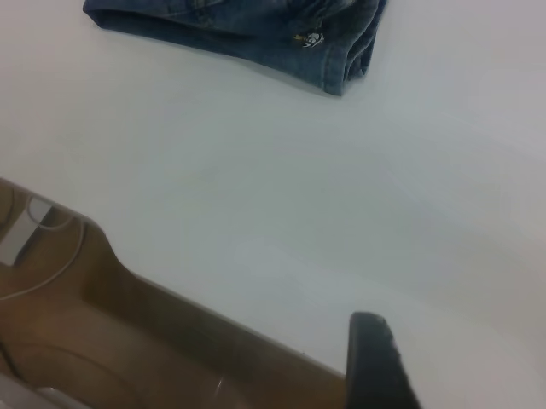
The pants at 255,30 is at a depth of 45.7 centimetres.
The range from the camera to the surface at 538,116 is 45.3 centimetres.
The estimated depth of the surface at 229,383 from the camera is 114.1 centimetres.
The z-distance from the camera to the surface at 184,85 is 48.6 centimetres.
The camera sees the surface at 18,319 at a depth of 122.4 centimetres.
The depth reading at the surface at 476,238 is 40.8 centimetres.
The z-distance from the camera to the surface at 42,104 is 48.6 centimetres.
